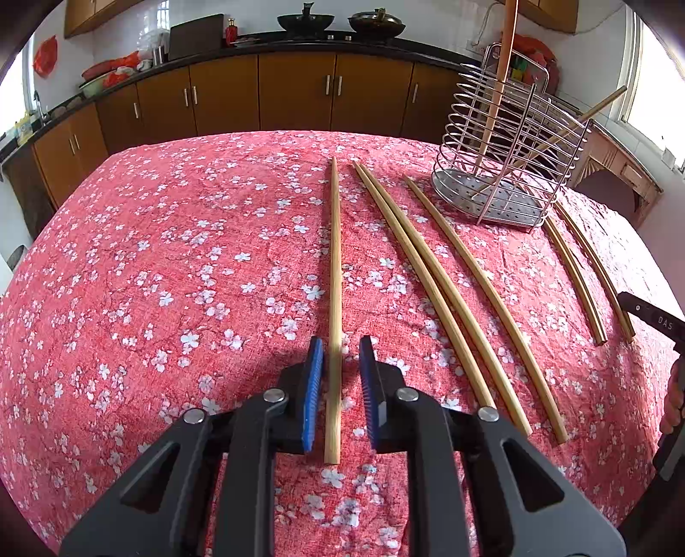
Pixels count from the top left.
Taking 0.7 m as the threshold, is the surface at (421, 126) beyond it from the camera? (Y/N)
Y
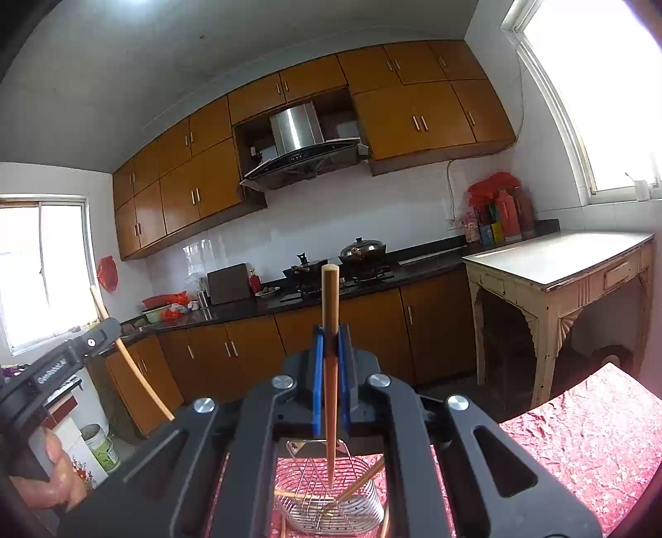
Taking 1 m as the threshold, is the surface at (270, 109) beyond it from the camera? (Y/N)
Y
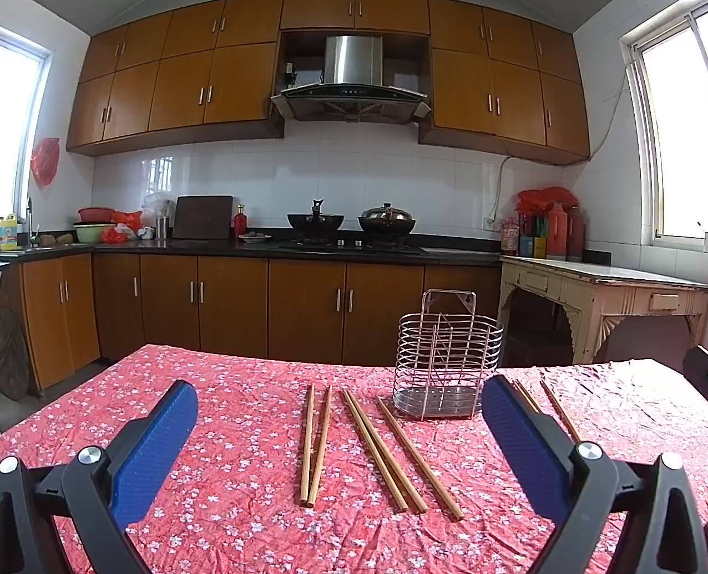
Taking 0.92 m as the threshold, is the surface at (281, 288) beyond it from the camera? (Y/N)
Y
